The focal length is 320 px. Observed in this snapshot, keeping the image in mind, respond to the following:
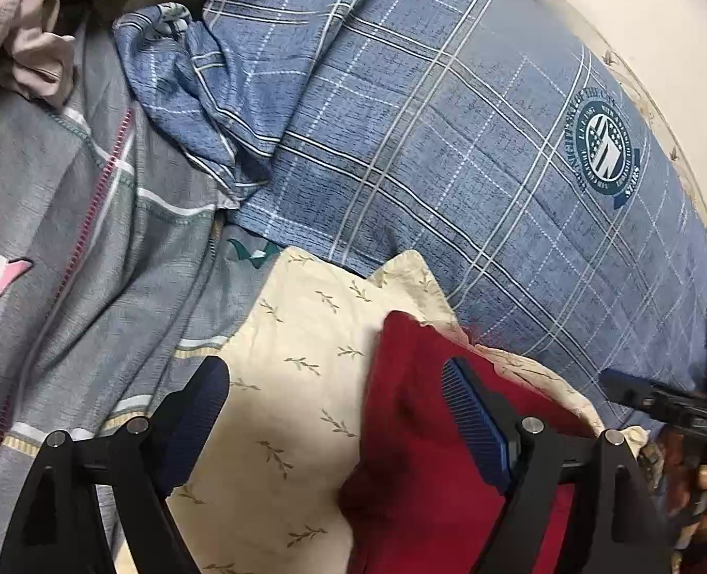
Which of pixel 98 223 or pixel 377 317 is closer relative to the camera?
pixel 98 223

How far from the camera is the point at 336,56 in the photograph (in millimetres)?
263

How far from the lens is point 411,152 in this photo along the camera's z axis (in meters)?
0.286

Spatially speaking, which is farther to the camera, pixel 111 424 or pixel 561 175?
pixel 561 175

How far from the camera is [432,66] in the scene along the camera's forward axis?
26.0 cm

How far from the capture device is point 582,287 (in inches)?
13.31

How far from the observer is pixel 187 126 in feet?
0.738

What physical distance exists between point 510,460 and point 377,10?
0.383 meters

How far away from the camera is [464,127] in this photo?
284 mm

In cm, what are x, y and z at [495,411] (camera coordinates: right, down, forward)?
(4.3, 3.7, 8.4)

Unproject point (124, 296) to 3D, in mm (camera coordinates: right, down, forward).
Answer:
(-158, 9, 181)

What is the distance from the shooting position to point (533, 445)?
0.217 feet

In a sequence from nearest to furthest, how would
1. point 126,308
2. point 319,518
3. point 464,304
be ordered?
point 319,518, point 126,308, point 464,304

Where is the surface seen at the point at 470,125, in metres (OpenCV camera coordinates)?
(0.123, -0.165, 0.283)

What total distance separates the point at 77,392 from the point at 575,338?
1.686 feet

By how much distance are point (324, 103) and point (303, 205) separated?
0.108 metres

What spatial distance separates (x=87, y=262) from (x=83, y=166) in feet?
0.210

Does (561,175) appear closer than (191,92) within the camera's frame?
No

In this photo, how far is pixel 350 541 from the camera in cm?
14.4

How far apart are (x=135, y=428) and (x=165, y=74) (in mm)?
266

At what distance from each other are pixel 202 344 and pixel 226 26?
0.314 m

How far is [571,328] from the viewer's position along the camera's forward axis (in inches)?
13.88

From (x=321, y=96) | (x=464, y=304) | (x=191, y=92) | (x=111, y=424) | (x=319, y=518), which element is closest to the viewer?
(x=111, y=424)
